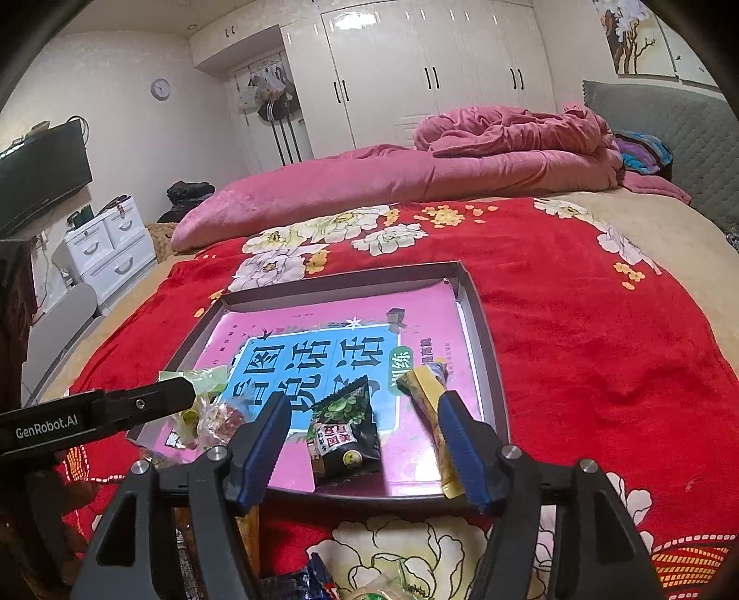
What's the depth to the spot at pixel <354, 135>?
Around 2138mm.
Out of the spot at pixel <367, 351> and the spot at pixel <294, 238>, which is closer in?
Going with the spot at pixel <367, 351>.
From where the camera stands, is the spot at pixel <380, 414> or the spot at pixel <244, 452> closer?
The spot at pixel <244, 452> is closest.
